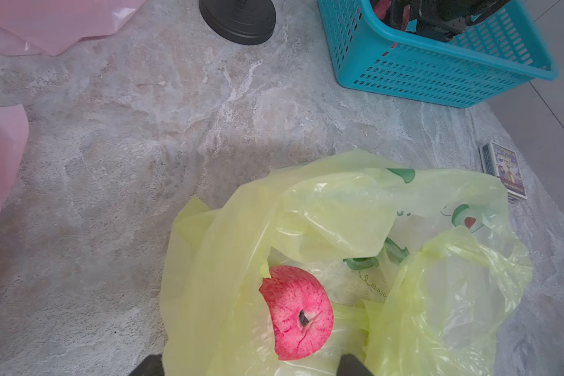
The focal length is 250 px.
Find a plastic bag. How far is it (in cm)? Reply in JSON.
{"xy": [435, 369], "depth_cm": 20.5}
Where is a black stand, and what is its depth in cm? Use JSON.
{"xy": [236, 7], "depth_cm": 35.0}
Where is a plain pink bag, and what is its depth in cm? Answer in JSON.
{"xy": [3, 17], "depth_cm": 21.4}
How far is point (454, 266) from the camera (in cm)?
22.9
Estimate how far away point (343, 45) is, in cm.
34.9
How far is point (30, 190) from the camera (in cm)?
22.4
